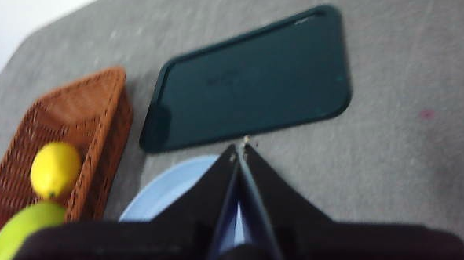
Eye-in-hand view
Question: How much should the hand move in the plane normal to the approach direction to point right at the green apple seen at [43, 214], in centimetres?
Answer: Left: 20.0 centimetres / down: 18.3 centimetres

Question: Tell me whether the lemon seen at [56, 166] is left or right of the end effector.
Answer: Left

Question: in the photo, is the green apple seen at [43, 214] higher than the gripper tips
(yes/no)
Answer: No

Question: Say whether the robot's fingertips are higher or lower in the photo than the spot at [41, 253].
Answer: Higher

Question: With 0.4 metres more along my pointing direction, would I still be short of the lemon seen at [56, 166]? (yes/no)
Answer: No

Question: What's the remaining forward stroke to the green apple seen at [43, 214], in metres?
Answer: Approx. 0.186 metres

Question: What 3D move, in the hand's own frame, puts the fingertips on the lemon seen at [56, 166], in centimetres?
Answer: Left: 21.8 centimetres / down: 17.1 centimetres / forward: 25.5 centimetres

